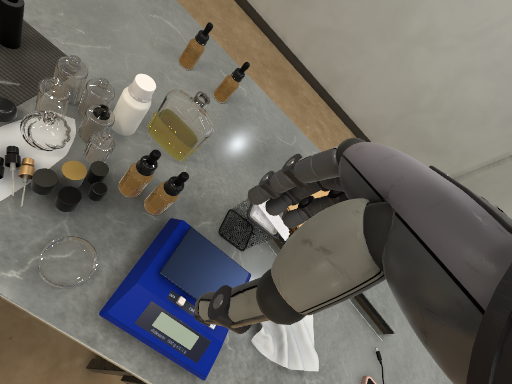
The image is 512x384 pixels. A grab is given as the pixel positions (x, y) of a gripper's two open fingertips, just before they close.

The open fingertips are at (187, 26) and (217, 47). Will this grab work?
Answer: Yes

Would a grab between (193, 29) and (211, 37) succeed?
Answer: Yes

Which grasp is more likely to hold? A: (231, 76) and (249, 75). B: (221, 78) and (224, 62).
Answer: A

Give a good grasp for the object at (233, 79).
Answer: [[232, 69], [246, 78]]

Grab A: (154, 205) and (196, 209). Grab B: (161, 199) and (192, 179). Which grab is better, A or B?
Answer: B

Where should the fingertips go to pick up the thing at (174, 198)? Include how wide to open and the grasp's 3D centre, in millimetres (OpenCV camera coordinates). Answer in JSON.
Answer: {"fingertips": [[167, 175], [180, 197]], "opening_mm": 36, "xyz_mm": [-114, -8, 406]}

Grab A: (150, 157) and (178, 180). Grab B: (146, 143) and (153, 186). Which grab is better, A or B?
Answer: B

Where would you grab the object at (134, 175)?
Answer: [[132, 153], [163, 176]]

